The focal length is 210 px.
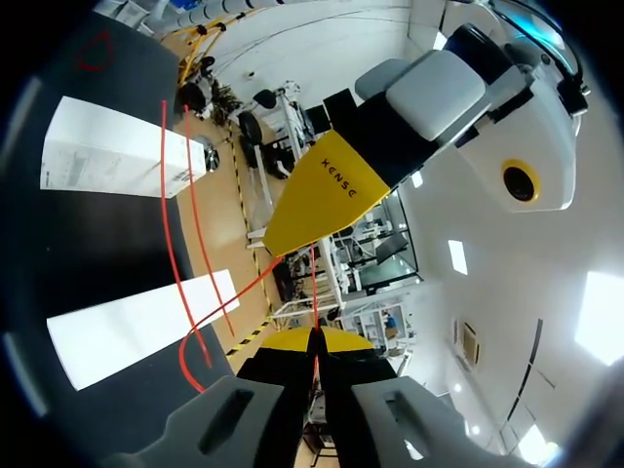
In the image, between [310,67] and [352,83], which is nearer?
[310,67]

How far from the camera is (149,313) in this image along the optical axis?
5.74 inches

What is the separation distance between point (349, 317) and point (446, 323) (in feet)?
7.700

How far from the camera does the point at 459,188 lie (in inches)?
95.86

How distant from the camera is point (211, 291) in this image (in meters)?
0.247

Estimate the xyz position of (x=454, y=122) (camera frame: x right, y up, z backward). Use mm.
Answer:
(62, 52, -66)

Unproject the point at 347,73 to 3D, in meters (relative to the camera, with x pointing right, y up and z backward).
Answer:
(0.465, 2.525, -2.377)

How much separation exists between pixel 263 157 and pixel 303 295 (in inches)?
80.98

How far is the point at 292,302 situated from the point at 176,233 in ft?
6.734

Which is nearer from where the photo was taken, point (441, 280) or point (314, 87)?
point (314, 87)

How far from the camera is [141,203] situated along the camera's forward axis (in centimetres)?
25.2

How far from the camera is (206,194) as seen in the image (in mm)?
1497

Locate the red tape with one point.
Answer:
(315, 300)

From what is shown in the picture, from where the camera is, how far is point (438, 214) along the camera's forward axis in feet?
11.511

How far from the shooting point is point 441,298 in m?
3.942

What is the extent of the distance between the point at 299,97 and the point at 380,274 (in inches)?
195.23

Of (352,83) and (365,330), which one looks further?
(365,330)

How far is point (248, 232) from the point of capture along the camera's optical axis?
78.35 inches
